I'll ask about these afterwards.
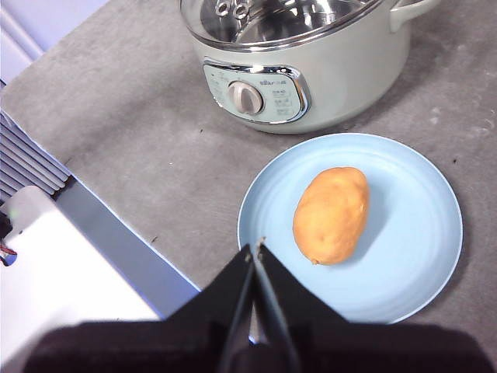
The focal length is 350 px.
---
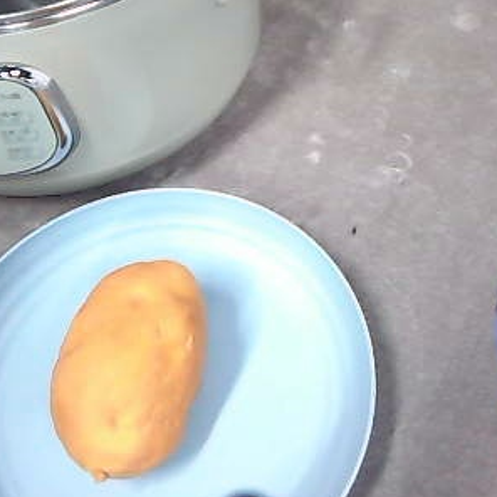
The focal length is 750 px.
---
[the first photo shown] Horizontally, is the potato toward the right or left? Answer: right
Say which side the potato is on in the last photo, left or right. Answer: left
